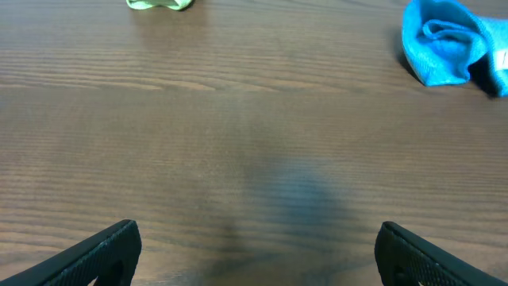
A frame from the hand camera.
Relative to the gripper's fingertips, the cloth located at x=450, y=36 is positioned 238 millimetres to the right, 52 millimetres up and 268 millimetres forward.
